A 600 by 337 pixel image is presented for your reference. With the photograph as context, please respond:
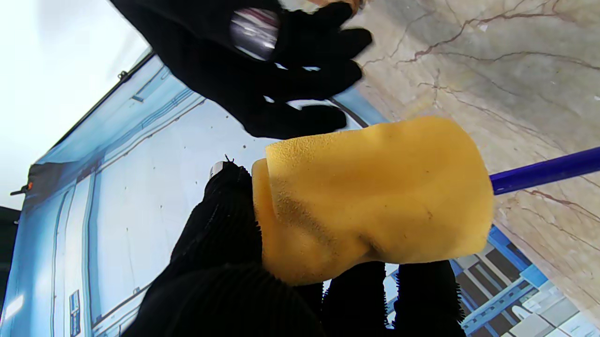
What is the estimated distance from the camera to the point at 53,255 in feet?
2.376

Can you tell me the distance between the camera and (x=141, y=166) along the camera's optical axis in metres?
0.779

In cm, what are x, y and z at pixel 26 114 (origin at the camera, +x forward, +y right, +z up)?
(102.5, -109.0, 25.7)

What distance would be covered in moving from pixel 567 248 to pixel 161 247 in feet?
2.219

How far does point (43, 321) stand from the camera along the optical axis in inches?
23.89

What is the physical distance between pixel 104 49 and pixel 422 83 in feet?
3.813

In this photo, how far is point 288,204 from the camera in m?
0.076

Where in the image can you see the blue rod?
[544,171]

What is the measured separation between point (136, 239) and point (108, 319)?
17.6 cm

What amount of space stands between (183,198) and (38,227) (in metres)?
0.616

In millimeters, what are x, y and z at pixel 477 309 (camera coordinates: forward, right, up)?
(347, 252, -180)

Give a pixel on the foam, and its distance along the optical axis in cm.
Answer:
(370, 197), 7.6 cm

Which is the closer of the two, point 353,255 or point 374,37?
point 353,255

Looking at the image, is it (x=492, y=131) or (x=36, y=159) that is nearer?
(x=492, y=131)

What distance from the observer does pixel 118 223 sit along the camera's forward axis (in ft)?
2.249

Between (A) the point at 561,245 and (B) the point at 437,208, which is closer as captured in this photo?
(B) the point at 437,208

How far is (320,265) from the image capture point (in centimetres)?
7.5

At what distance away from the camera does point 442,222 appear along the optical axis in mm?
73

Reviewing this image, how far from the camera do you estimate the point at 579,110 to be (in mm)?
161
